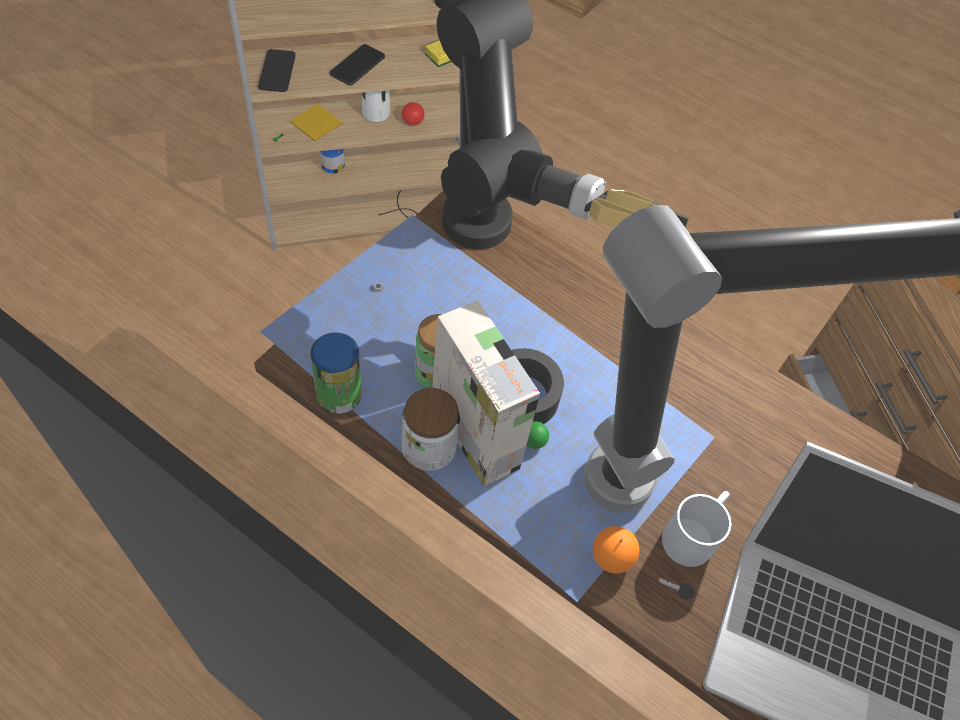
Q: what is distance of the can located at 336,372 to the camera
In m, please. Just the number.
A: 1.21
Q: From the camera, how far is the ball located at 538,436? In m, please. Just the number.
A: 1.27
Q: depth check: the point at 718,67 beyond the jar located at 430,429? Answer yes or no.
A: Yes
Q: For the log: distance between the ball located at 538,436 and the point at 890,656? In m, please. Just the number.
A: 0.54
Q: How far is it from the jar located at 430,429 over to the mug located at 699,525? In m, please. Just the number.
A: 0.41
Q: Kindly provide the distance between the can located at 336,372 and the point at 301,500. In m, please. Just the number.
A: 1.08
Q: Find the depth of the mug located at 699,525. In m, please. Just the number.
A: 1.25
